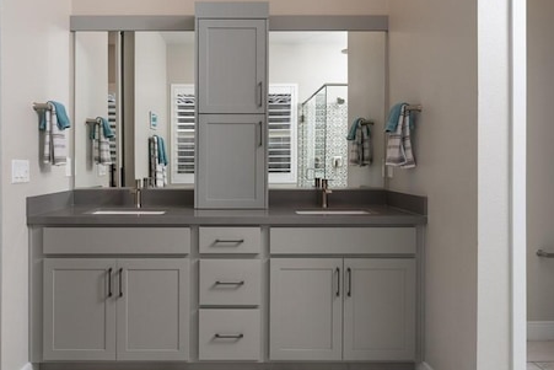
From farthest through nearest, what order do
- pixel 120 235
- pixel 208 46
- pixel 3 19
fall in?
1. pixel 208 46
2. pixel 120 235
3. pixel 3 19

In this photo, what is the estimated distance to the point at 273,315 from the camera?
8.96ft

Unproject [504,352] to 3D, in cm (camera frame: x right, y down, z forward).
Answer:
(90, 67, 219)

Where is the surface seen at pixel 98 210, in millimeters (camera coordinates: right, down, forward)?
(-1036, 150, 3003)

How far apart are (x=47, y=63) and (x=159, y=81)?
2.23ft

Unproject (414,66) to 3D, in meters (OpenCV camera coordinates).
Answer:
(0.74, -0.64, 2.93)

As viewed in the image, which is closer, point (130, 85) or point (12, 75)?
point (12, 75)

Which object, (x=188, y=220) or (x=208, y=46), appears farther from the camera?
(x=208, y=46)

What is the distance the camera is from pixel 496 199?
2.18 m

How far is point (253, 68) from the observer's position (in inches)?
125

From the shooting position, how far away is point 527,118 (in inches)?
135

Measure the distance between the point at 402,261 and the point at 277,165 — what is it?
0.98 meters

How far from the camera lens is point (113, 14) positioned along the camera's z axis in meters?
3.29

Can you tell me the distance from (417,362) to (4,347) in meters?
2.03

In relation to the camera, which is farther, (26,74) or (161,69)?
(161,69)

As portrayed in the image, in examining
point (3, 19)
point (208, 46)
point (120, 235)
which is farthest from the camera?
point (208, 46)

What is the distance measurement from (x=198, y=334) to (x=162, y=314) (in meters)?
0.21

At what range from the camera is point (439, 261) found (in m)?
2.60

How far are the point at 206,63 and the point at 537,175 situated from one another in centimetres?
216

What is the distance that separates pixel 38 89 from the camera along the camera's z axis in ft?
8.86

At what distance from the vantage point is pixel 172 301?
268cm

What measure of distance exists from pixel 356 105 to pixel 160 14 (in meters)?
1.37

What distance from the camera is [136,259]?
2.67 m
